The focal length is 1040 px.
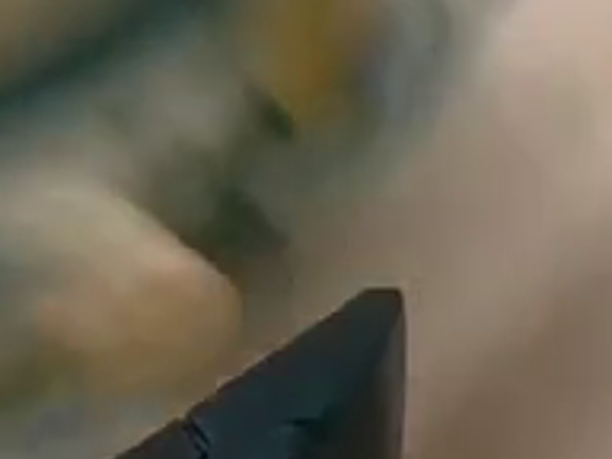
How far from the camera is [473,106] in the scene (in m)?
0.304

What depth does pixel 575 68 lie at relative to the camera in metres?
0.303

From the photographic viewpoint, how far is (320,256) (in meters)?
0.294

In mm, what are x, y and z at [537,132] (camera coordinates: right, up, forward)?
(68, 29, 297)

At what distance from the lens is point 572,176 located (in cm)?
29.1

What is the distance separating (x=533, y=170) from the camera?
29.4 cm

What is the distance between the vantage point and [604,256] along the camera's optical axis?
0.921 feet

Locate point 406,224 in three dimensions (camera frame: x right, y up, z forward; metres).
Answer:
(0.029, 0.002, 0.294)

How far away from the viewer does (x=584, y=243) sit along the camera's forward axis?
28.3 centimetres

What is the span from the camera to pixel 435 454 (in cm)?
27.0

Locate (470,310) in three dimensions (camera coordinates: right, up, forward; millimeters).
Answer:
(45, -22, 282)

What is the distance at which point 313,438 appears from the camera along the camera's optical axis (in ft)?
0.242
